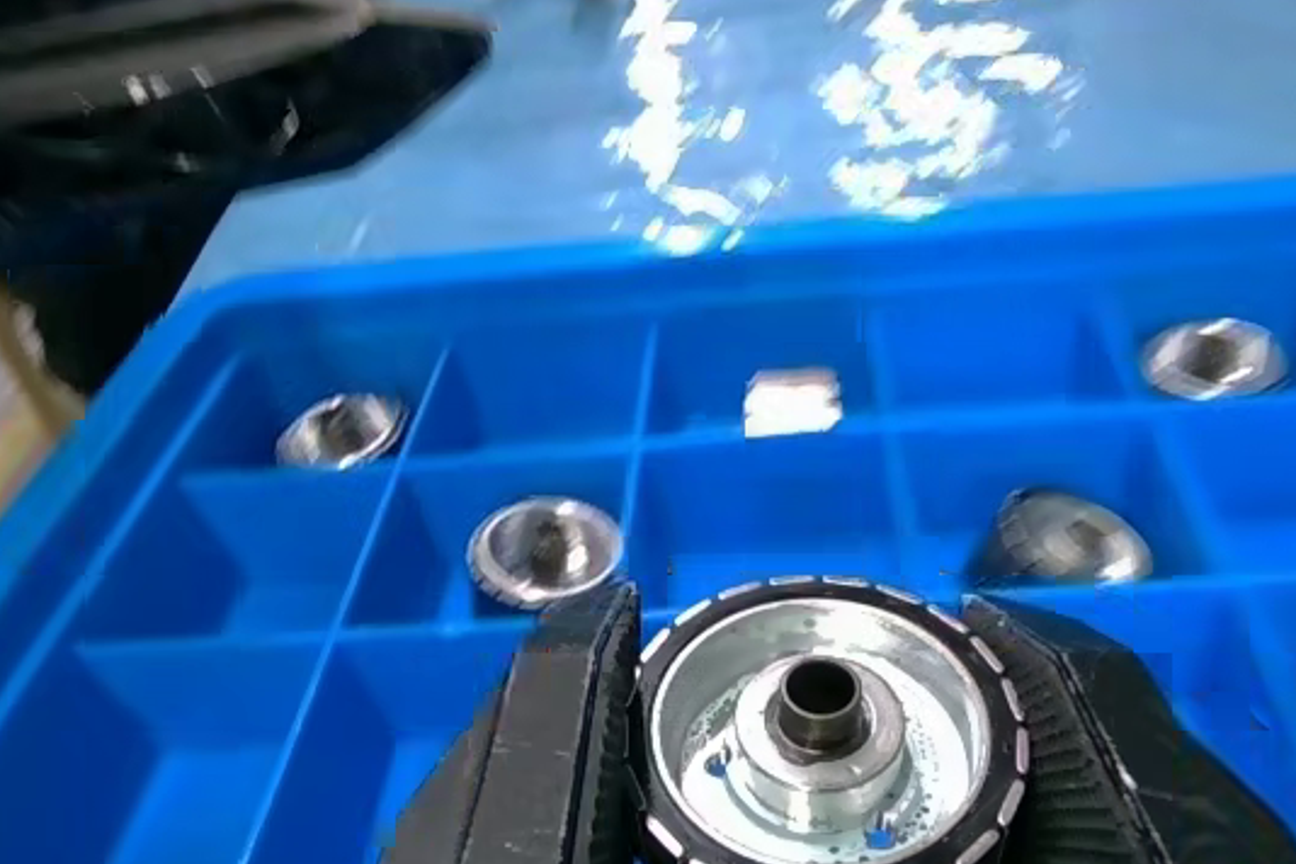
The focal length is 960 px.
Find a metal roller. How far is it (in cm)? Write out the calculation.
Position in the image: (833, 760)
Opposite edges: (644, 794), (1022, 794)
Size in pixels = 1022 − 644 = 378 px
Real size ≈ 3.1 cm
Distance = focal length × real size / size in pixels = 960 × 3.1 / 378 = 7.9 cm
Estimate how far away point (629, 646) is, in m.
0.089
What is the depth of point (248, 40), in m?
0.124
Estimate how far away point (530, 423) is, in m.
0.223
